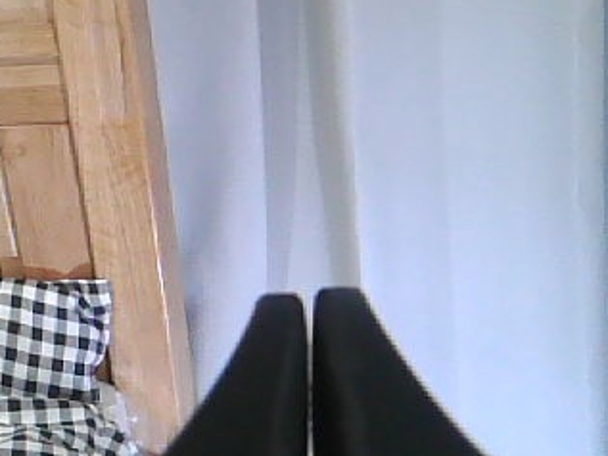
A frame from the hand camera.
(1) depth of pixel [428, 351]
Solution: About 0.909 m.
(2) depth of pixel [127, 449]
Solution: About 0.804 m.
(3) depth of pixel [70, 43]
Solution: About 0.716 m.
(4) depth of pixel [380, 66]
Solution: About 0.799 m.
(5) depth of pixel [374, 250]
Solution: About 0.846 m.
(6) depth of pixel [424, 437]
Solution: About 0.086 m.
